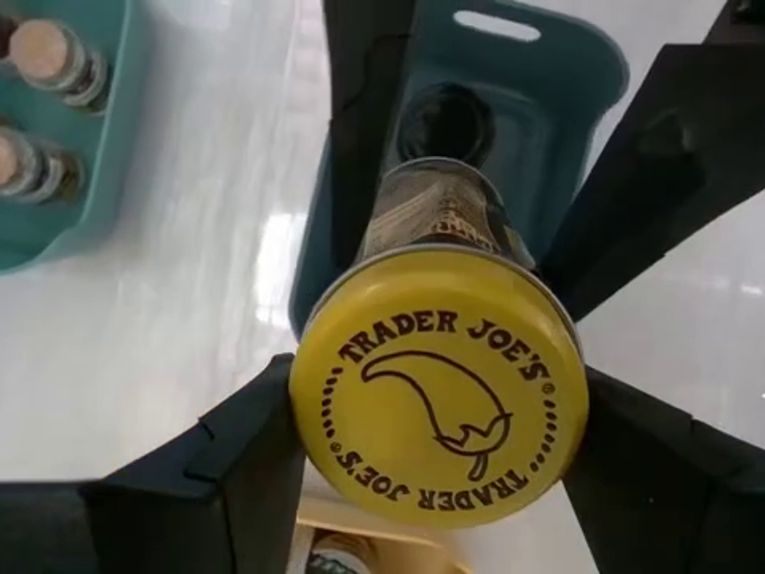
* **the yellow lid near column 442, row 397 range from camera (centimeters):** 7.8
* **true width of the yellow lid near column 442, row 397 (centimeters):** 4.5
